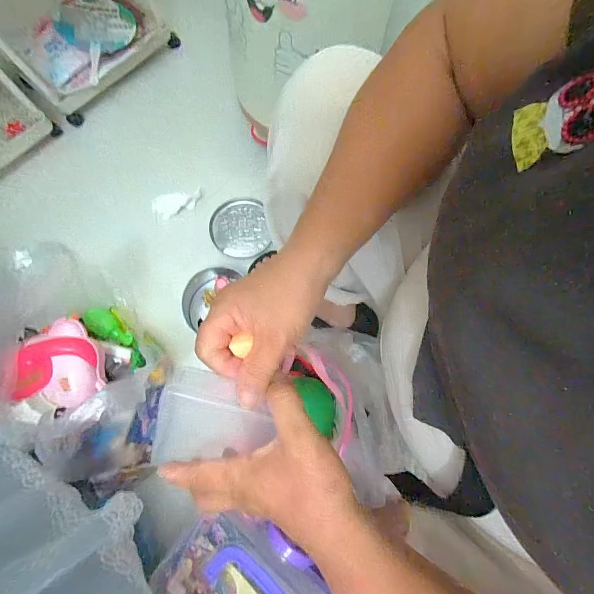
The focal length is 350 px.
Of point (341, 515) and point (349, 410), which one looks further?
point (349, 410)

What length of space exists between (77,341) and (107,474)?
216mm

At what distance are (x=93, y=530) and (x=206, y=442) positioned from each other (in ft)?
0.650

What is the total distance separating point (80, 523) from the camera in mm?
461

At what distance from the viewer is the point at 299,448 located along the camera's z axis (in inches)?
8.68

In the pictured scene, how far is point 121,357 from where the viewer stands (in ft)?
2.061

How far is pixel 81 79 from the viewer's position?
81.6 centimetres

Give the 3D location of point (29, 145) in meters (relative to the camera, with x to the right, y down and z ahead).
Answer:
(-0.589, -0.333, 0.765)

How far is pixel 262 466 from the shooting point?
8.90 inches

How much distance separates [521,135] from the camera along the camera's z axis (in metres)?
0.166

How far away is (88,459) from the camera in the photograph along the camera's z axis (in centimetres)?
53.1

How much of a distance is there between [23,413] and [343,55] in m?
0.610

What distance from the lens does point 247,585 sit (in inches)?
18.38

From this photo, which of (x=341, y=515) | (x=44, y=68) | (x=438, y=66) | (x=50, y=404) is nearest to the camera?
(x=341, y=515)

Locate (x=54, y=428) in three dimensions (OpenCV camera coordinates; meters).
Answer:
(-0.359, 0.195, 0.516)

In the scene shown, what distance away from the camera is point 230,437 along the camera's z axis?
633mm

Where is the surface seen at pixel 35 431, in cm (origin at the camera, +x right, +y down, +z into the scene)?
(-37.3, 19.2, 49.6)

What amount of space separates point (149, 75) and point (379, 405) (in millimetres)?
897

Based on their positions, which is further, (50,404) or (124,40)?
(124,40)

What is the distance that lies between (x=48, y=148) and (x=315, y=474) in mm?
934

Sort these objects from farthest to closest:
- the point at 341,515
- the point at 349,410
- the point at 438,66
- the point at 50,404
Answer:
1. the point at 50,404
2. the point at 349,410
3. the point at 438,66
4. the point at 341,515
